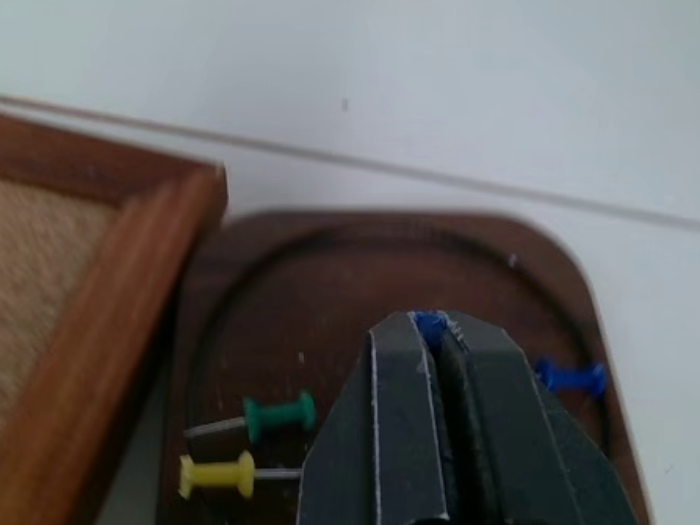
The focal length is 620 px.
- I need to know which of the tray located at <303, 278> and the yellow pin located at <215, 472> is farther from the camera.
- The tray sits farther back.
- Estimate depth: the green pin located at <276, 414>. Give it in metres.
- Approximately 0.116 metres.
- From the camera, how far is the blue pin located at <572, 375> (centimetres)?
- Estimated at 12.7 centimetres.
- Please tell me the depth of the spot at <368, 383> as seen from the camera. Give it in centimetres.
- About 7.2 centimetres.
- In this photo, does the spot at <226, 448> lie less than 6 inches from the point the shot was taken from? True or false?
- true
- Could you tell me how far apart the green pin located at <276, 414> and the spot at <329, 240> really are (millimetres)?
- The distance is about 42 millimetres.
